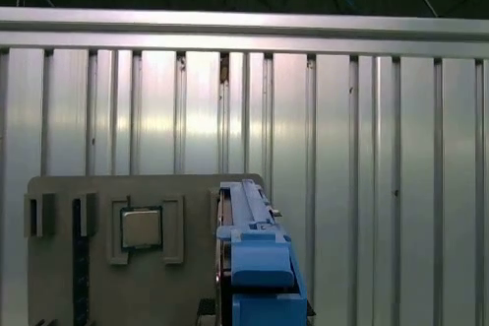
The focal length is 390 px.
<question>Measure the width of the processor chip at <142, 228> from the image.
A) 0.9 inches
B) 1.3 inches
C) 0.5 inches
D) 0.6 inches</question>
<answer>B</answer>
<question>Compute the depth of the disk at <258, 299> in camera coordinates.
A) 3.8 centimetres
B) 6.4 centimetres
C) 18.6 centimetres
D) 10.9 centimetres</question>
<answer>D</answer>
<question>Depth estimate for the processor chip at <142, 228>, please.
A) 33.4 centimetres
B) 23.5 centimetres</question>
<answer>A</answer>
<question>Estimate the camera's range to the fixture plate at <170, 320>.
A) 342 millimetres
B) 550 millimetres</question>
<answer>A</answer>
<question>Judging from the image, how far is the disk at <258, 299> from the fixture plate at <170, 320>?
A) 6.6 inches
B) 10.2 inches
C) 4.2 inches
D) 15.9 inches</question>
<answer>B</answer>
